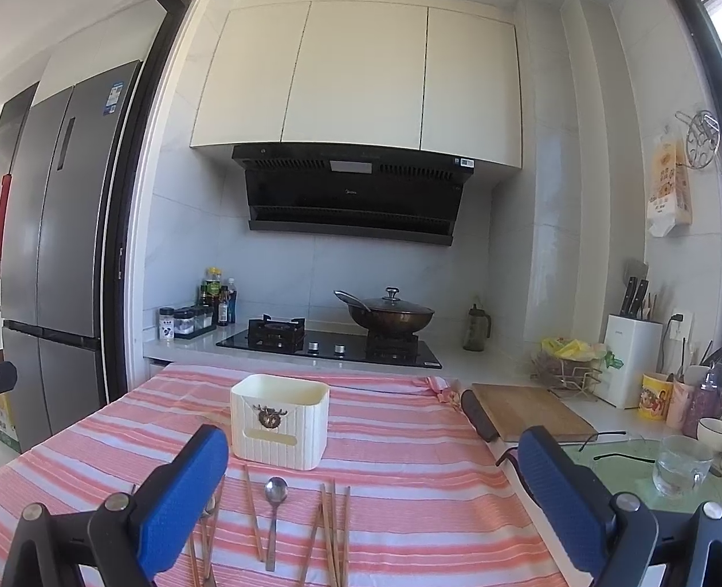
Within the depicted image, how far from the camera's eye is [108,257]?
36.71 inches

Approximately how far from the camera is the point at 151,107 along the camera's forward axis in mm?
908

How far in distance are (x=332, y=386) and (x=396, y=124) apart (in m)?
0.914

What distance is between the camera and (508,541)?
1.169 feet

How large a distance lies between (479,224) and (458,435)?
3.593 feet

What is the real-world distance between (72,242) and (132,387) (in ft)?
1.923

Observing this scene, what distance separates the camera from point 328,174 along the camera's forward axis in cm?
134.4

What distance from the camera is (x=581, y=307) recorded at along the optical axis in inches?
39.34

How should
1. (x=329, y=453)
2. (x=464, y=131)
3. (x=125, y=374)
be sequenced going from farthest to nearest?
(x=464, y=131)
(x=125, y=374)
(x=329, y=453)

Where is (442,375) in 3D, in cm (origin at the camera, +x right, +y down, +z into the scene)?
(24.2, 24.0, 100.6)

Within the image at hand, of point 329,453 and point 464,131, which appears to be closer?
point 329,453

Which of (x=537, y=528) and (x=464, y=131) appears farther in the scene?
(x=464, y=131)

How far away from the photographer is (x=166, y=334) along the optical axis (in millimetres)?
1082

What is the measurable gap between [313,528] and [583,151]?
1.327m

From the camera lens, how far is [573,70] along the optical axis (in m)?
0.989

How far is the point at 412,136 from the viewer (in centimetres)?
115.8

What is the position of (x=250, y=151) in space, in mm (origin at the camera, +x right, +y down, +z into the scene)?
(-410, -530, 1189)

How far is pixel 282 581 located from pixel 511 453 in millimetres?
419

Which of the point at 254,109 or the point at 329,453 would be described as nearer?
the point at 329,453

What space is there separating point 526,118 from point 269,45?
105.3cm

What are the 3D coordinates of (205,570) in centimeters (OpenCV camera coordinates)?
(-18.0, 30.6, 27.7)

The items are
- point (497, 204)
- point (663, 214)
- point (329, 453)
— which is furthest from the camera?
point (497, 204)

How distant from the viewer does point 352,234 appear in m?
1.493
